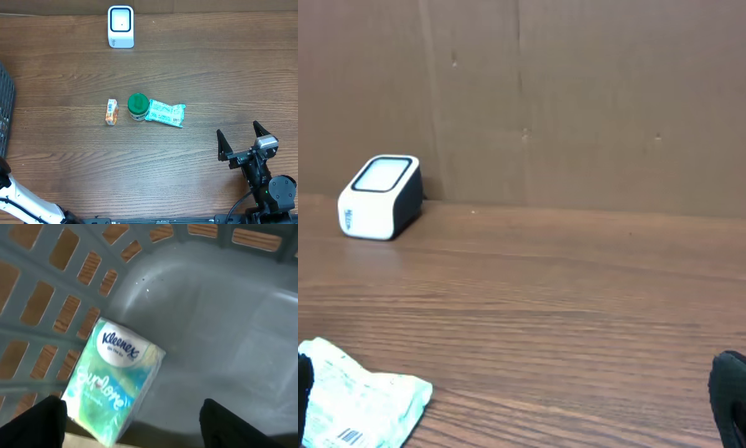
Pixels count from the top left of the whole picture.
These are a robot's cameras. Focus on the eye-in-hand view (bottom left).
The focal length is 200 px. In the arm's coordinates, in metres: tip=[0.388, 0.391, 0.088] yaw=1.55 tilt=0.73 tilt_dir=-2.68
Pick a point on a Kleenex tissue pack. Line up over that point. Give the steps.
Kleenex tissue pack: at (115, 379)
Where the gripper would land: (160, 395)
Error right in the picture ≈ -0.024 m
Error up in the picture ≈ 0.011 m
Picture right, in the arm's axes = (cos(yaw), sin(yaw)) = (cos(1.55), sin(1.55)) = (0.021, 1.000)
Picture up, in the arm's axes = (-sin(yaw), cos(yaw)) = (-1.000, 0.021)
Move = error right × picture right + error up × picture up = -0.024 × (0.021, 1.000) + 0.011 × (-1.000, 0.021) = (-0.012, -0.024) m
Target = tip + move = (0.388, 0.391) + (-0.012, -0.024) = (0.376, 0.367) m
Distance to move = √((-0.012)² + (-0.024)²) = 0.027 m
Lined up already (within 0.02 m)? 0.027 ≥ 0.02, so no
